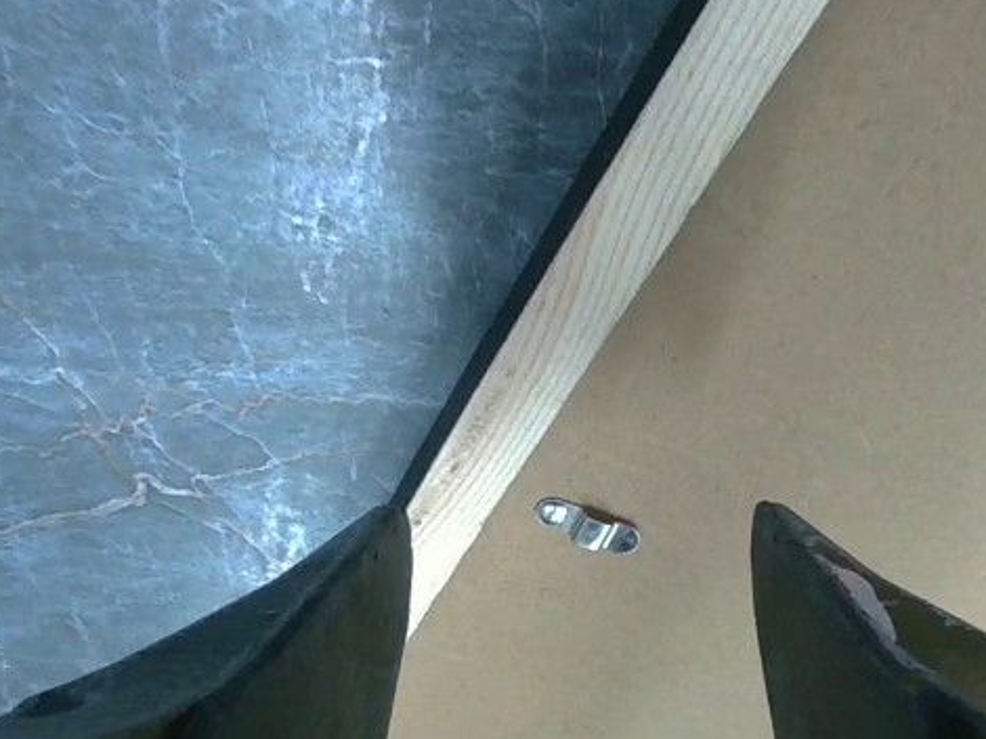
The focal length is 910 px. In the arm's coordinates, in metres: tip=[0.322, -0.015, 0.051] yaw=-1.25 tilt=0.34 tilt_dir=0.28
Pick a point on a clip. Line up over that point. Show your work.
Clip: pixel (588, 528)
Spot straight below the gripper: (575, 394)
Offset right in the image: about 0.002 m
Offset up in the image: about -0.034 m
Image right, in the arm's axes = (cos(yaw), sin(yaw)) = (cos(-1.25), sin(-1.25)) = (0.315, -0.949)
Image up, in the arm's axes = (-sin(yaw), cos(yaw)) = (0.949, 0.315)
Move = offset right * image right + offset up * image up = 0.002 * (0.315, -0.949) + (-0.034) * (0.949, 0.315) = (-0.032, -0.013) m
New position = tip + move = (0.322, -0.015) + (-0.032, -0.013) = (0.290, -0.028) m
Length of the move = sqrt((-0.032)^2 + (-0.013)^2) = 0.035 m
Already lined up (within 0.02 m)? 0.035 >= 0.02, so no
